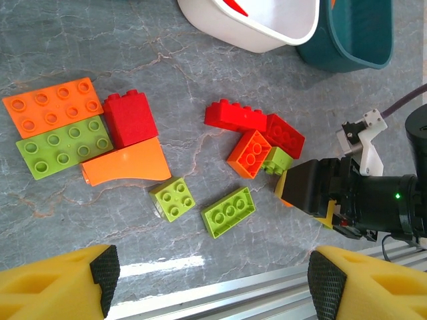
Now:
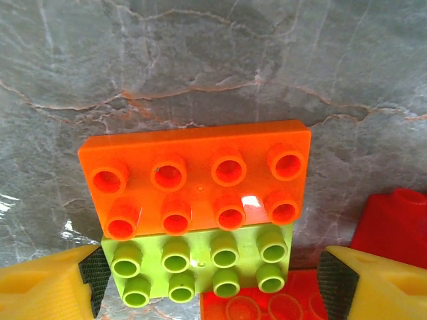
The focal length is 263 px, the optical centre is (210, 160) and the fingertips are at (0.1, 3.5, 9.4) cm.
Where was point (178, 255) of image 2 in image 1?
[54, 135]
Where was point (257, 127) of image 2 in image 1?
[70, 81]
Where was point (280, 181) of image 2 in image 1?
[84, 92]
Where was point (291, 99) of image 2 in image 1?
[80, 73]
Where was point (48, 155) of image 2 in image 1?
out of view
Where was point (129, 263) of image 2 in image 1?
[33, 144]
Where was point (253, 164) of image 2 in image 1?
[71, 89]
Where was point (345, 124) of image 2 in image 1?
[105, 78]
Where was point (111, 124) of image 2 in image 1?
[12, 94]
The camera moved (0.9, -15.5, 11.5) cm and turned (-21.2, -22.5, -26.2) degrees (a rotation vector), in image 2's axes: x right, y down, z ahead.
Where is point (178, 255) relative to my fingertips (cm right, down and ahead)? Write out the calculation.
Same point in image 1: (54, 135)
Lens distortion: small
With the camera's turn undone = (54, 135) rotated by (21.2, 22.5, 26.2) degrees = (206, -6)
Disparity in y = -6 − 255 = -261 px
Pixels from centre = -6 − 160 = -166 px
Depth = (focal length × move down − pixels from centre × move ahead) ÷ disparity = (263 × (-15.5) − (-166) × 11.5) ÷ (-261) = (-4076.5 − (-1909)) ÷ (-261) = -2167.5 ÷ (-261) = 8.3 cm
Right of the camera = (x − centre x) × depth ÷ focal length = (178 − 210) × 8.3 ÷ 263 = -1.0 cm
Down from the camera = (y − centre y) × depth ÷ focal length = (255 − 160) × 8.3 ÷ 263 = 3.0 cm
From the fingertips = (right, down, depth) − fingertips = (-1.0, 3.0, 8.3) − (0.1, 3.5, 9.4) = (-1.1, -0.5, -1.1) cm
Is that point where the fingertips would close? yes
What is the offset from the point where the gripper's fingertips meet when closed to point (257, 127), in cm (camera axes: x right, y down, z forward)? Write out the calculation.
Same point in image 1: (70, 81)
Lens distortion: small
With the camera's turn undone = (70, 81) rotated by (21.2, 22.5, 26.2) degrees = (242, -68)
Disparity in y = -68 − 127 = -195 px
Pixels from centre = -68 − 160 = -228 px
Depth = (focal length × move down − pixels from centre × move ahead) ÷ disparity = (263 × (-15.5) − (-228) × 11.5) ÷ (-195) = (-4076.5 − (-2622)) ÷ (-195) = -1454.5 ÷ (-195) = 7.5 cm
Right of the camera = (x − centre x) × depth ÷ focal length = (257 − 210) × 7.5 ÷ 263 = 1.3 cm
Down from the camera = (y − centre y) × depth ÷ focal length = (127 − 160) × 7.5 ÷ 263 = -0.9 cm
From the fingertips = (right, down, depth) − fingertips = (1.3, -0.9, 7.5) − (0.1, 3.5, 9.4) = (1.2, -4.4, -1.9) cm
Is that point where the fingertips would close? no
